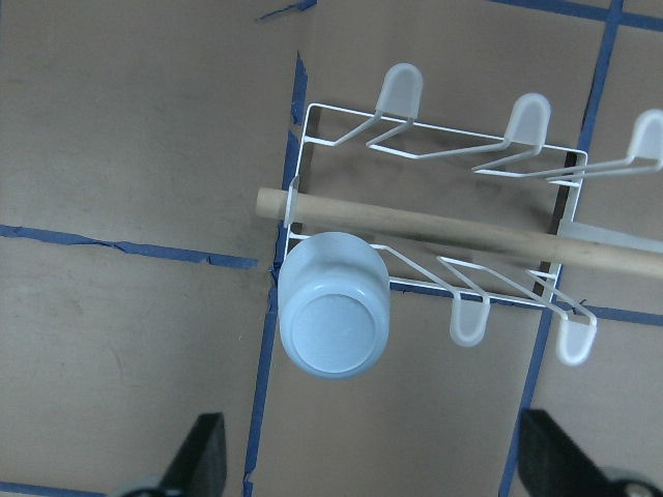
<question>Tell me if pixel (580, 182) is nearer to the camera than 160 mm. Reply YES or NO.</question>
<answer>NO.</answer>
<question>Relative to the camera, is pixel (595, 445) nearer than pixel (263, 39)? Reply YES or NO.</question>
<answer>NO.</answer>
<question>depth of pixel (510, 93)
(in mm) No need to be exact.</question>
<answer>Roughly 380 mm.</answer>
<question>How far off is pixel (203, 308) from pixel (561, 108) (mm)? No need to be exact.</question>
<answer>Roughly 337 mm.</answer>
